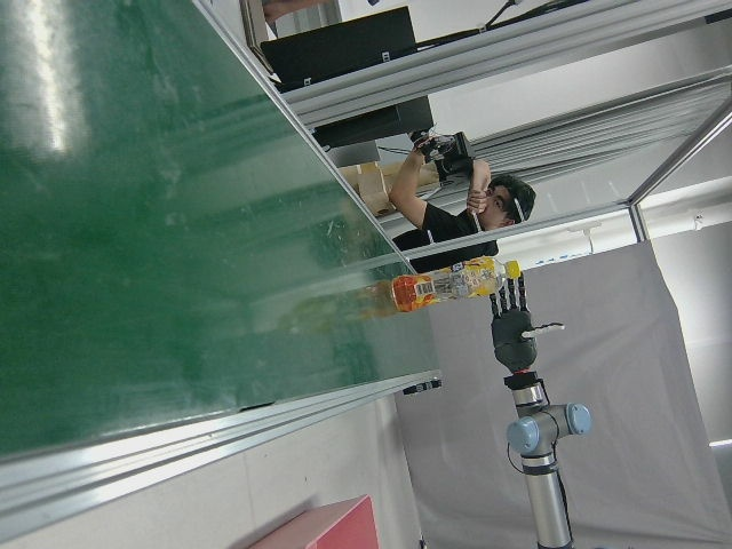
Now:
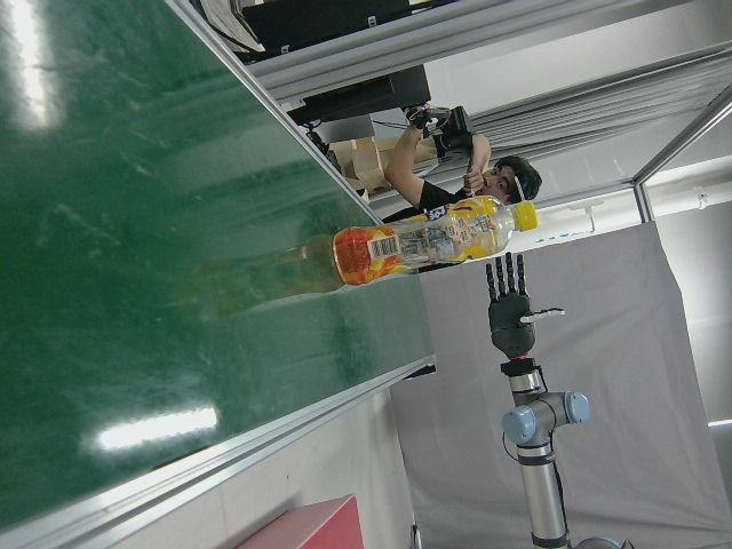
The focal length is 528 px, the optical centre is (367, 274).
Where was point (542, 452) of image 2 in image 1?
[546, 461]
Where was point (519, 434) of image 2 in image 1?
[523, 443]
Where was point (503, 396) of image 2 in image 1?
[507, 411]
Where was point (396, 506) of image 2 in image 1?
[403, 519]
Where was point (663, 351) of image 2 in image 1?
[662, 366]
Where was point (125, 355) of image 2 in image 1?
[222, 321]
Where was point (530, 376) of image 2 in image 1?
[532, 389]
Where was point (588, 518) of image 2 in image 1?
[591, 531]
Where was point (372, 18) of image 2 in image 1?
[386, 54]
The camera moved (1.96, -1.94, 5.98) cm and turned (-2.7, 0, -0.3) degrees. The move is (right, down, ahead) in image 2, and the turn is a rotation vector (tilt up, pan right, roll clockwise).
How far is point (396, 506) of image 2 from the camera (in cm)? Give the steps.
Same point in image 1: (403, 519)
Lens distortion: small
Corrected for the turn = (403, 519) rotated by (2.7, 0, 0.3) degrees = (401, 490)
Parallax in y = 490 - 506 = -16 px
Pixels from centre = 490 - 274 = 216 px
Depth = (focal length · move down - pixels from centre · move ahead) / parallax = (528 · (-1.94) - 216 · 5.98) / (-16) = (-1024.32 - 1291.68) / (-16) = -2316 / (-16) = 144.8 cm
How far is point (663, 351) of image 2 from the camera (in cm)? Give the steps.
Same point in image 1: (662, 366)
Lens distortion: small
Corrected for the turn = (662, 366) rotated by (2.7, 0, 0.3) degrees = (659, 342)
Parallax in y = 342 - 351 = -9 px, too small to triangulate
Estimated depth ≈ 155.5 cm
